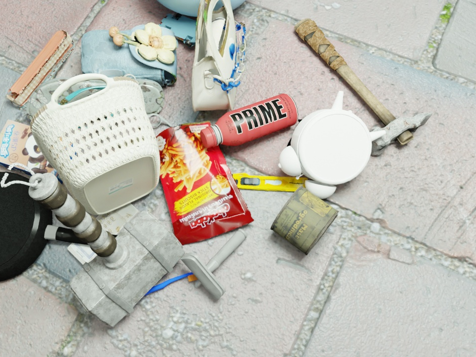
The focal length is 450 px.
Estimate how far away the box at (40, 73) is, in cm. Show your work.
Opposite edges: (69, 35), (13, 103)
Physical size parallel to the image plane ≈ 18.0 cm
Size in pixels = √((69 − 13)² + (103 − 35)²) = 88 px
Depth = focal length × physical size ÷ size in pixels = 450 × 18.0 ÷ 88 = 92.0 cm
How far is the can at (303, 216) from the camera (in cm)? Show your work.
Opposite edges: (319, 198), (288, 241)
Physical size parallel to the image plane ≈ 8.8 cm
Size in pixels = √((319 − 288)² + (241 − 198)²) = 53 px
Depth = focal length × physical size ÷ size in pixels = 450 × 8.8 ÷ 53 = 74.7 cm
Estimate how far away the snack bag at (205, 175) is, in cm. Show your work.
Opposite edges: (177, 125), (217, 235)
Physical size parallel to the image plane ≈ 21.0 cm
Size in pixels = √((217 − 177)² + (235 − 125)²) = 117 px
Depth = focal length × physical size ÷ size in pixels = 450 × 21.0 ÷ 117 = 80.8 cm
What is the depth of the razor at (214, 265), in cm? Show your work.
Opposite edges: (192, 273), (244, 232)
Physical size parallel to the image plane ≈ 11.1 cm
Size in pixels = √((244 − 192)² + (273 − 232)²) = 66 px
Depth = focal length × physical size ÷ size in pixels = 450 × 11.1 ÷ 66 = 75.7 cm
